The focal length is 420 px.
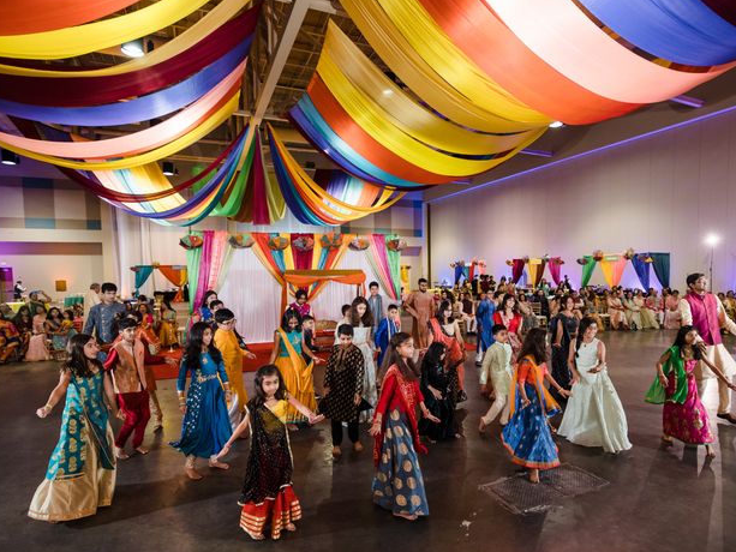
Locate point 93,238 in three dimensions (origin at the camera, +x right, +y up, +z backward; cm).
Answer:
(-1025, 141, -1556)

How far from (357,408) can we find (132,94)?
3.59 metres

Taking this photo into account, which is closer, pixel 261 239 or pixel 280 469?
pixel 280 469

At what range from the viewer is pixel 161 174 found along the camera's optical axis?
7.54 meters

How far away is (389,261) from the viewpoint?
9.39 meters

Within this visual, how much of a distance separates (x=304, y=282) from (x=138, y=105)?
14.7ft

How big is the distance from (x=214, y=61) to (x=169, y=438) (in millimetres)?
3689

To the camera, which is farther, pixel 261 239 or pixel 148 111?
pixel 261 239

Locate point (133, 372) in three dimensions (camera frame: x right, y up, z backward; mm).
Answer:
(-1955, -807, -3485)

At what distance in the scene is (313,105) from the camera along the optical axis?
535 cm

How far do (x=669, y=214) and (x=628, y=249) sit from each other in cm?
135

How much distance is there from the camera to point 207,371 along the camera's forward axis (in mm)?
3218

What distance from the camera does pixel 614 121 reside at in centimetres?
1236

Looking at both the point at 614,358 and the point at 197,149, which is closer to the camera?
the point at 614,358

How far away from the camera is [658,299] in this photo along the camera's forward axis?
11.0 meters

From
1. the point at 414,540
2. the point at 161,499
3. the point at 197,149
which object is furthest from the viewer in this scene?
the point at 197,149

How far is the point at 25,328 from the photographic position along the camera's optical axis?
8.23 meters

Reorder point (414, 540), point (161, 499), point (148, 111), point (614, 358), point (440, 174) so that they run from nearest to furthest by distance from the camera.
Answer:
point (414, 540)
point (161, 499)
point (148, 111)
point (440, 174)
point (614, 358)

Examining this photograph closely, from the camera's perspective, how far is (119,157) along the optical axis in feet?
18.8

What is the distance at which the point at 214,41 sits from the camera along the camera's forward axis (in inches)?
150

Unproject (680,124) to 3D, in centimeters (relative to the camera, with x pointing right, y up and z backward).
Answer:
(839, 408, -1109)

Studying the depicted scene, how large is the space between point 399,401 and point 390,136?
3614mm

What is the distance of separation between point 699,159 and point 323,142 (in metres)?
10.6
